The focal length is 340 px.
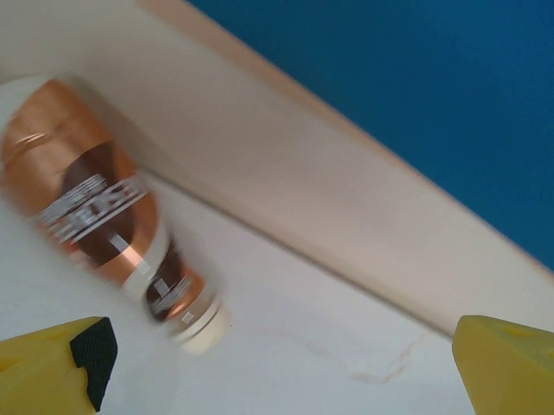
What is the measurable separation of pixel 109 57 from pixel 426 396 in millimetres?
343

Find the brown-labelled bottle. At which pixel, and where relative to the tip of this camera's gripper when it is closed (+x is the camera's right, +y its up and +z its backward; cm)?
(112, 221), offset (-8.1, 2.8, -6.9)

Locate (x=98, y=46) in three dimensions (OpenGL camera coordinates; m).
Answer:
(-0.090, 0.081, -0.169)

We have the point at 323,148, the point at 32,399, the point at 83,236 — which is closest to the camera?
the point at 32,399

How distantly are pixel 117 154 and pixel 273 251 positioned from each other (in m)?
0.135

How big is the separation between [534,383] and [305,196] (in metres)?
0.164

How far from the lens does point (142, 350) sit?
19.7 centimetres

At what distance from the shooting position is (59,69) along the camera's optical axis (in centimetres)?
18.9

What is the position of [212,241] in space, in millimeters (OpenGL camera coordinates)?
(-46, -25, -242)

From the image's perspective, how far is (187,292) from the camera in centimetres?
18.6

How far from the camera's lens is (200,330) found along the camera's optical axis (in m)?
0.189

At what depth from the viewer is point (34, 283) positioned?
182 mm

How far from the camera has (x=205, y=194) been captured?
24.9cm

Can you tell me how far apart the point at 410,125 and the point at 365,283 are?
0.576ft

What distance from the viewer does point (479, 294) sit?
0.261 metres

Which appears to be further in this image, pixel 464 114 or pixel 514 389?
pixel 464 114

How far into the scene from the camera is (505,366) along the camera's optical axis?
7.4 cm

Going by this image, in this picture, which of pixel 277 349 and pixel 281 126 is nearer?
pixel 281 126
